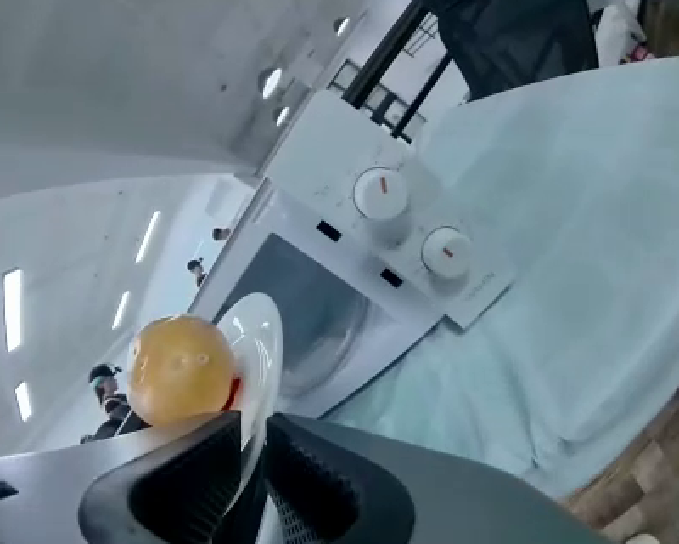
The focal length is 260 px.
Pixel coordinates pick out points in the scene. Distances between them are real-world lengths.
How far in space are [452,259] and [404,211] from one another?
57 millimetres

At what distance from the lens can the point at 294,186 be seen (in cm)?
19.5

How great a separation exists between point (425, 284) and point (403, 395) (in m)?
0.14

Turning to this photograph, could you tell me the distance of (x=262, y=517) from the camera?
0.929 ft

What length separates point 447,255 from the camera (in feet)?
0.73

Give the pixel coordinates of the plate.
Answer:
(257,352)

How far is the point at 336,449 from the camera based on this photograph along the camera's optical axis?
0.07 metres

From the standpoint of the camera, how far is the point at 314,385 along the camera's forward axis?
13.58 inches

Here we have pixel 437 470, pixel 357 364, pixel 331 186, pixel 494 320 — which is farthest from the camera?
pixel 357 364

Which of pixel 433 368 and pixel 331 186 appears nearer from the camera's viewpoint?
pixel 331 186

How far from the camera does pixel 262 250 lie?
9.72 inches

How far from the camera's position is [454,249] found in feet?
0.72

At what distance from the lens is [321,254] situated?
25.6 cm

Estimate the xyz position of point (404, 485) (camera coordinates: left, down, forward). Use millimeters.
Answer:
(-20, 54, 57)

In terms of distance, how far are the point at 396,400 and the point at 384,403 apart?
0.02m

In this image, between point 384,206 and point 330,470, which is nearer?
point 330,470

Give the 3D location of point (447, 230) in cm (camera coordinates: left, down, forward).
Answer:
(-9.1, -3.4, 22.0)

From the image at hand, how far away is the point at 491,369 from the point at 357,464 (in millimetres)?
215
